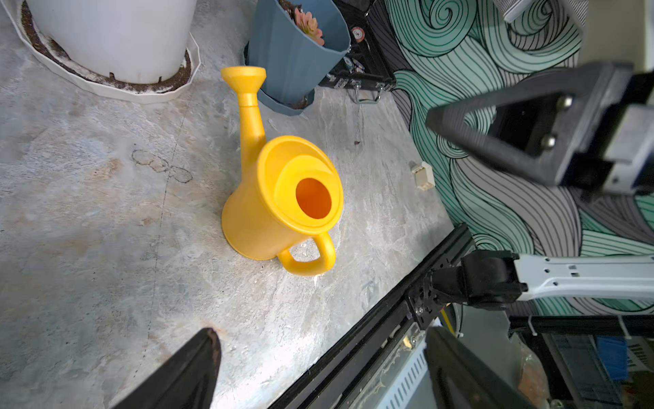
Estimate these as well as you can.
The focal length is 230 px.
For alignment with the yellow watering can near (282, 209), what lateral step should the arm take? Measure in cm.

For the fingers to line up with the yellow watering can near (282, 209), the hand should shift 3.3 cm to the left.

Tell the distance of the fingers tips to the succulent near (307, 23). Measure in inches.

Right now, the succulent near (307, 23) is 15.2 in from the gripper tips.

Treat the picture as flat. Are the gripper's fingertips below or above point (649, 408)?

In the picture, the gripper's fingertips are above point (649, 408).

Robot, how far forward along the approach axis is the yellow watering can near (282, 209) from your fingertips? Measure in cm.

Counting only the direction the gripper points, the yellow watering can near (282, 209) is ahead of the jaw tips by 10.6 cm.

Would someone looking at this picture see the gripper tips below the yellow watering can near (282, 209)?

Yes.

